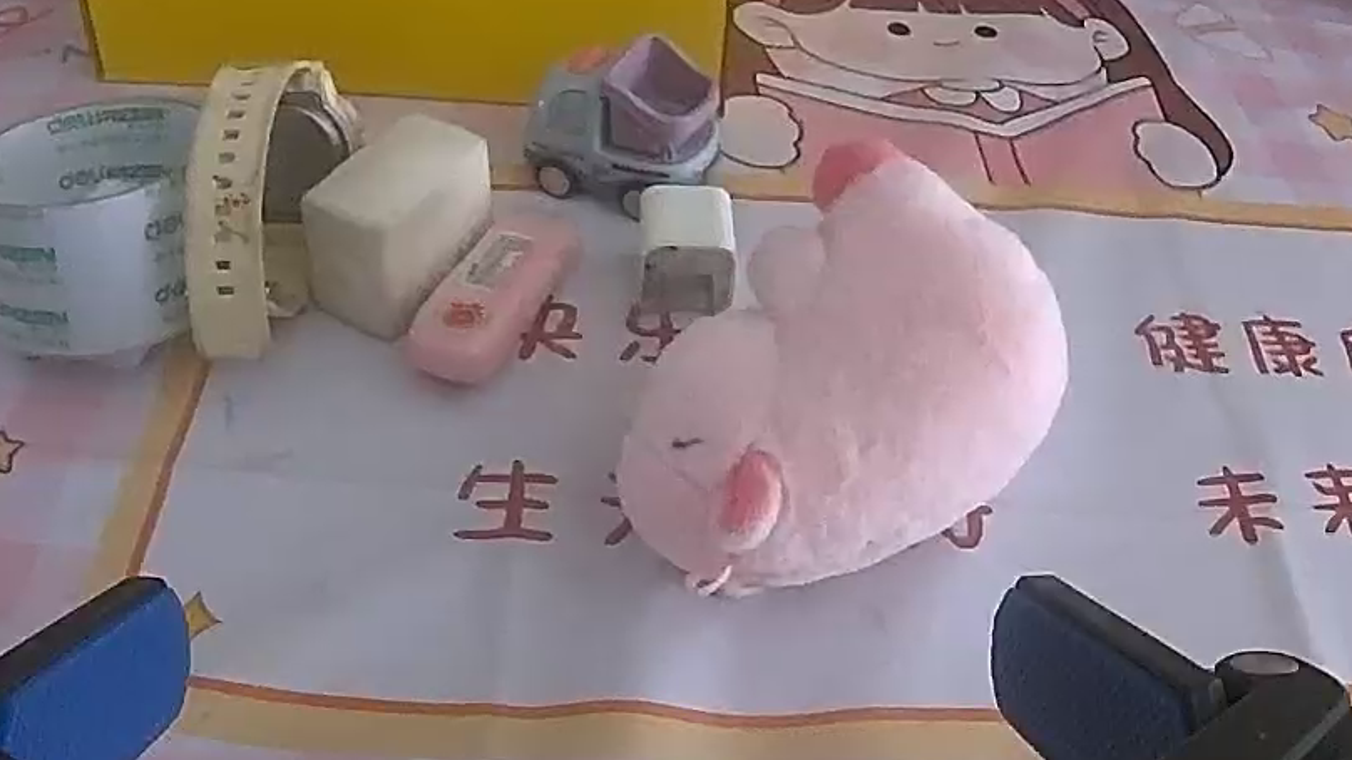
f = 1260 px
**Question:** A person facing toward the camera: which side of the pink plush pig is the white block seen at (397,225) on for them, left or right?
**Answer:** right

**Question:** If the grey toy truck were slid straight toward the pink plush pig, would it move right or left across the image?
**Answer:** right

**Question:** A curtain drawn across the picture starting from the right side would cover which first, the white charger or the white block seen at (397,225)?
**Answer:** the white charger

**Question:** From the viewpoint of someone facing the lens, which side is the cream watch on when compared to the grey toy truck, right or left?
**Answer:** right

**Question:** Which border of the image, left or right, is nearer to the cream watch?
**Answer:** left

